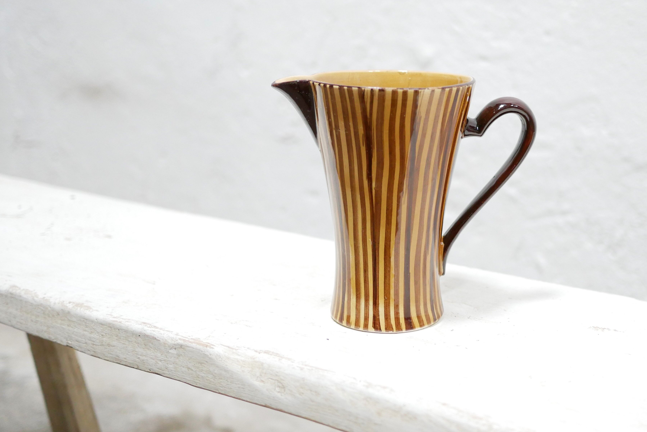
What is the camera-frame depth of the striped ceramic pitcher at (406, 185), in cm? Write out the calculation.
Edges: (298, 111), (531, 111)
Real size parallel to the image plane: about 18.5 cm
Size in the image = 531 - 298 = 233 px
Focal length: about 960 px
Distance = focal length * real size / size in the image = 960 * 18.5 / 233 = 76.2 cm
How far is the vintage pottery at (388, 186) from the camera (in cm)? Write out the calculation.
Edges: (297, 109), (531, 111)
Real size parallel to the image plane: about 18.6 cm
Size in the image = sqrt((531 - 297)^2 + (111 - 109)^2) = 234 px
Distance = focal length * real size / size in the image = 960 * 18.6 / 234 = 76.3 cm
